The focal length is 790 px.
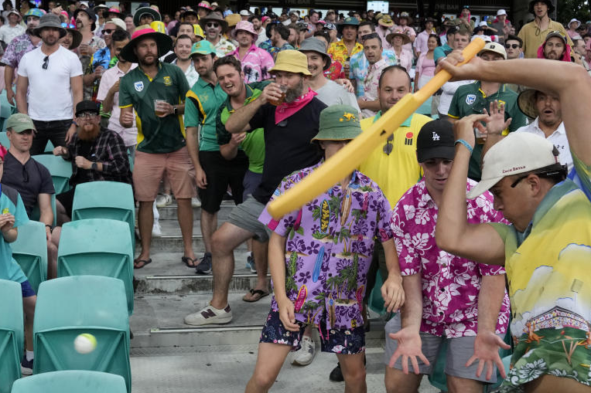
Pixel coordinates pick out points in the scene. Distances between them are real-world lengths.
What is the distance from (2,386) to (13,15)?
38.7 ft

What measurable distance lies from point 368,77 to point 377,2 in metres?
16.9

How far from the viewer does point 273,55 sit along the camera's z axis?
38.5 feet

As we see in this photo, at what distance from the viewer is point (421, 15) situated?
88.7 feet

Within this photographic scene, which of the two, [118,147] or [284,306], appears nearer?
[284,306]

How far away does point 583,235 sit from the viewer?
2.38m

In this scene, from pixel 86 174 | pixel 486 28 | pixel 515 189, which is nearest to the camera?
pixel 515 189

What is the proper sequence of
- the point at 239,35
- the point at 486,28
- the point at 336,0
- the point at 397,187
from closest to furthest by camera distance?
the point at 397,187 → the point at 239,35 → the point at 486,28 → the point at 336,0

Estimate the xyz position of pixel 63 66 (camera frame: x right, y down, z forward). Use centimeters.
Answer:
(-247, -139, 848)

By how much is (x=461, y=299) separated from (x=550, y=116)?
196 cm

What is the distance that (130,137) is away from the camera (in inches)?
333

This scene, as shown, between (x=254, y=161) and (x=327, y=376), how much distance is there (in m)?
1.90

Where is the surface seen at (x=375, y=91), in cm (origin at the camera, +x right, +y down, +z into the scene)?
(92, -121, 906)

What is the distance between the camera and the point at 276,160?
5.53 m

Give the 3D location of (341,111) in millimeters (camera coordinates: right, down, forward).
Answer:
(253, -467, 4339)

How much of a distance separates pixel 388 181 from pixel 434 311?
134 centimetres

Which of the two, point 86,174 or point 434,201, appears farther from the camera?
point 86,174

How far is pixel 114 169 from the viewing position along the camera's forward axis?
7438 mm

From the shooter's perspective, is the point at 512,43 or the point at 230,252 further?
the point at 512,43

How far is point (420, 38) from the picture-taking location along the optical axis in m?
17.0

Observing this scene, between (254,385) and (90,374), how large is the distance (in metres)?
0.90

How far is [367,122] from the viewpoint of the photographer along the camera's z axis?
5472 millimetres

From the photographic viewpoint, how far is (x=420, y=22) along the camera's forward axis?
23.8m
